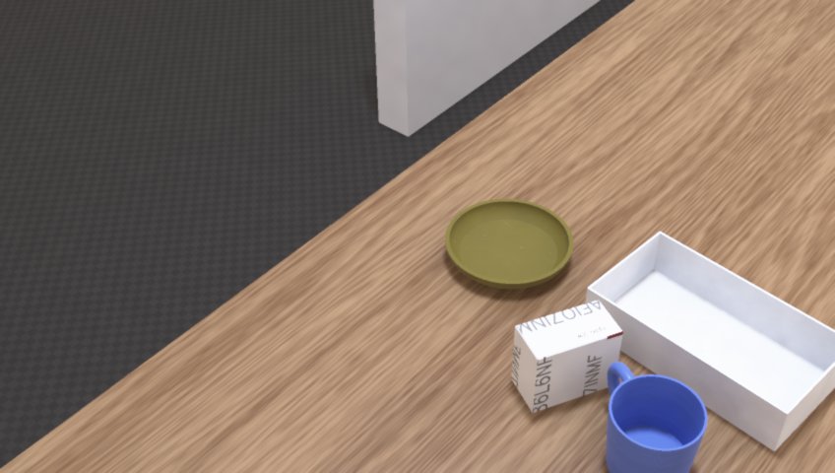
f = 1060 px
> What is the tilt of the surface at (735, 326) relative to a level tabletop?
0 deg
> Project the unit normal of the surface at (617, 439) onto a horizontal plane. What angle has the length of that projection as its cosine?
2 deg
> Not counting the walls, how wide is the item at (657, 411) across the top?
2.7 in
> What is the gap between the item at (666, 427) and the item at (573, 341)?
0.3 in
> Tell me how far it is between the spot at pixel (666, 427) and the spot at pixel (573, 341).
4.0 in
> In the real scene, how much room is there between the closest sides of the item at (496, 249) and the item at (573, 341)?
3.2 in
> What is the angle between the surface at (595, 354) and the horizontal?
90 deg
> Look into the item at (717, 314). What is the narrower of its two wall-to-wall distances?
4.0 in
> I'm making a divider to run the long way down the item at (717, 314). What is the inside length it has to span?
7.5 in
